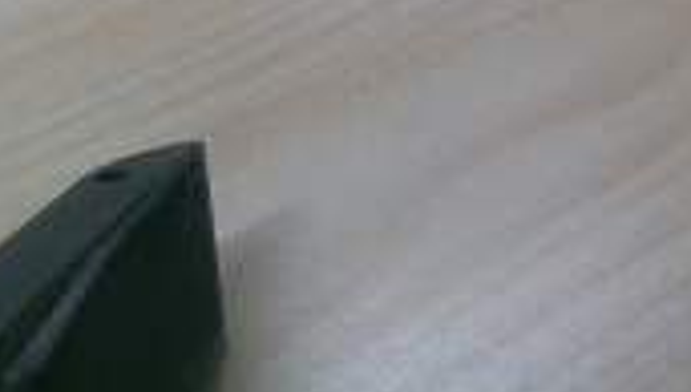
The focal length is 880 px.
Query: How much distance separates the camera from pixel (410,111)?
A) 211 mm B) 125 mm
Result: B
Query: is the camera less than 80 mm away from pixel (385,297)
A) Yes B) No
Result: B
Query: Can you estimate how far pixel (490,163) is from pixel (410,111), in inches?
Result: 0.6 in
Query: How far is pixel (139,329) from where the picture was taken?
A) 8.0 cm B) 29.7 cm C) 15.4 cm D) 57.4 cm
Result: A
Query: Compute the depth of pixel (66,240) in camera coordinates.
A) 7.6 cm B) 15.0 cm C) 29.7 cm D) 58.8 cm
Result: A
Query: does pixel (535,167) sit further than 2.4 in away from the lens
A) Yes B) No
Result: A
